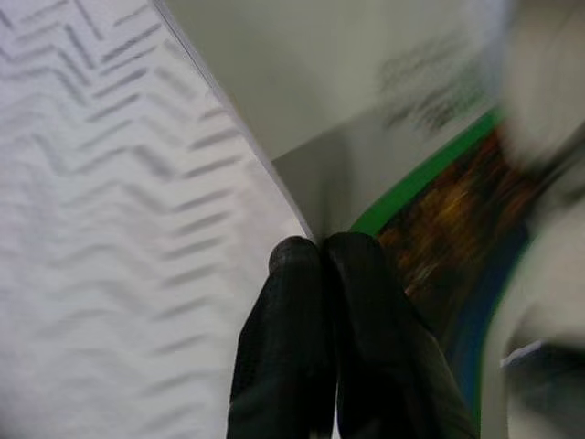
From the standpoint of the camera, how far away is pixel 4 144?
0.24 meters

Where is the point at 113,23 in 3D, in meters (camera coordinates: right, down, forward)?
(-0.114, -0.123, 0.231)

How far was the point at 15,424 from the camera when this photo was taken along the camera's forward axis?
21.3 centimetres

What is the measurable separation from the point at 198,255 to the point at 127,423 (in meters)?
0.10

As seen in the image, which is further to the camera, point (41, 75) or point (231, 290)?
point (41, 75)

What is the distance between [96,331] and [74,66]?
0.16 metres

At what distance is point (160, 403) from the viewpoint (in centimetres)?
20.1

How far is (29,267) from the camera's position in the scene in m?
0.23

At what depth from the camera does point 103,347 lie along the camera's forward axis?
0.21 m

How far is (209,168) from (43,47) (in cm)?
14.5

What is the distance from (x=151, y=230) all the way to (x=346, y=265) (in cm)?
16.5

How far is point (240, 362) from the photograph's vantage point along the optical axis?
2.61 inches

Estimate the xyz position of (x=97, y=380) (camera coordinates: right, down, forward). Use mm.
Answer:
(-112, 90, 209)

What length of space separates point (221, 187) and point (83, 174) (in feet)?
0.29

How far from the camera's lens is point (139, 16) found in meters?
0.23

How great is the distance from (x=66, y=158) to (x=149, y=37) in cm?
9.0

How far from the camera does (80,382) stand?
8.28 inches

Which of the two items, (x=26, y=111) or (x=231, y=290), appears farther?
(x=26, y=111)

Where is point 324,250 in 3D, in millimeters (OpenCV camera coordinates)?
(7, 7, 89)

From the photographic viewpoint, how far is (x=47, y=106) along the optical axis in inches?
9.24
